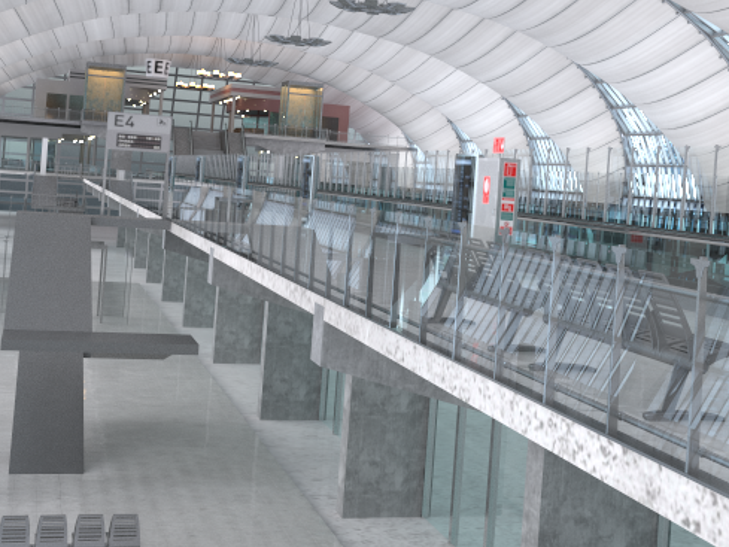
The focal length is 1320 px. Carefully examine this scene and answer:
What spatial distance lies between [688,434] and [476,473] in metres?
16.8

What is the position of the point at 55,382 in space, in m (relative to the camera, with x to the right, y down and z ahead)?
(-6.91, 2.41, 31.12)

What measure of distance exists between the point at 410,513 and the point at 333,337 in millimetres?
11705

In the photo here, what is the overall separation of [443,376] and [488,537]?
12321 millimetres

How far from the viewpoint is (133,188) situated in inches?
1847

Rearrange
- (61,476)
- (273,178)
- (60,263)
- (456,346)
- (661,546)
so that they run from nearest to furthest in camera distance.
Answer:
1. (456,346)
2. (661,546)
3. (61,476)
4. (60,263)
5. (273,178)

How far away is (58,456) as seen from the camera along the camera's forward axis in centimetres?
2833

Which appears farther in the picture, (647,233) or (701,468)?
(647,233)

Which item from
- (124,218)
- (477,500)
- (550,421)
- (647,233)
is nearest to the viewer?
(550,421)

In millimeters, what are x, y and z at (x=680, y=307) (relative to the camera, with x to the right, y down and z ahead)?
(1577, 176, 6521)

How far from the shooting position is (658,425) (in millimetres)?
6717

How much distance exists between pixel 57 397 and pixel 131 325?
22.9 meters

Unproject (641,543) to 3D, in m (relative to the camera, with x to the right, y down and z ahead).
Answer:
(3.36, 3.27, 16.06)

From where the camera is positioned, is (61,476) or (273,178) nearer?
(61,476)

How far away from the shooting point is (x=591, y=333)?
7603mm

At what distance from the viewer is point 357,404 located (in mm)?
25505

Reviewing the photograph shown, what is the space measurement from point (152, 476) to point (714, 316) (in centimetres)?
2288

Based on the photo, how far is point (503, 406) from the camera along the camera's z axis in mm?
9054

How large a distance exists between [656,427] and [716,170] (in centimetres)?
1284

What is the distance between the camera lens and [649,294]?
687 cm

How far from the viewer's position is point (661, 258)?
675cm

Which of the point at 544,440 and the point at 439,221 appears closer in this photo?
the point at 544,440

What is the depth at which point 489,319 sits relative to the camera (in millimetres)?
9366
